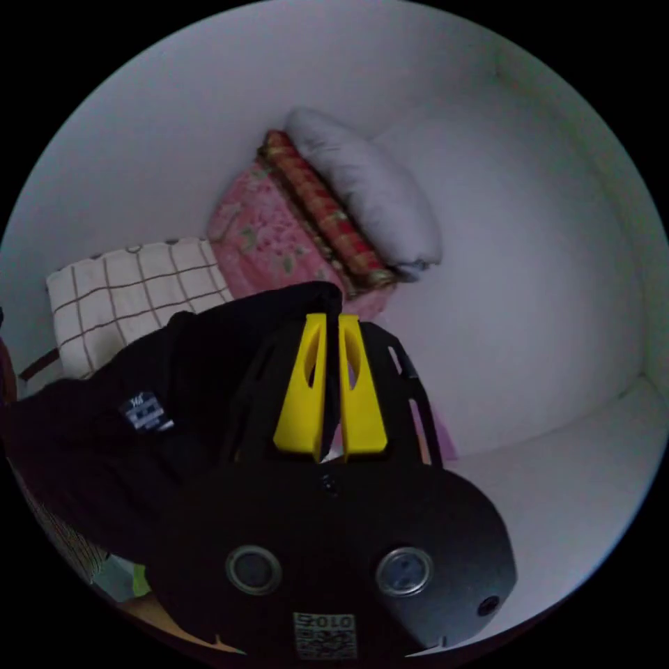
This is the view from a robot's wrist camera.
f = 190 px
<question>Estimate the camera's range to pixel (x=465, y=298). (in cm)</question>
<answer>Depth: 95.3 cm.</answer>
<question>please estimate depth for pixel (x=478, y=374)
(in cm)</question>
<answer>Looks like 103.2 cm.</answer>
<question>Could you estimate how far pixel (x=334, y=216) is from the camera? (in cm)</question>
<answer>I'd say 61.0 cm.</answer>
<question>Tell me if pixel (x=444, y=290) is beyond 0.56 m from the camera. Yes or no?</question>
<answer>Yes</answer>
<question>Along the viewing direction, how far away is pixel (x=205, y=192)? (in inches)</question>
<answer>It's roughly 24.8 in from the lens.</answer>
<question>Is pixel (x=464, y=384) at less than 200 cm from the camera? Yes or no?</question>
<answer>Yes</answer>
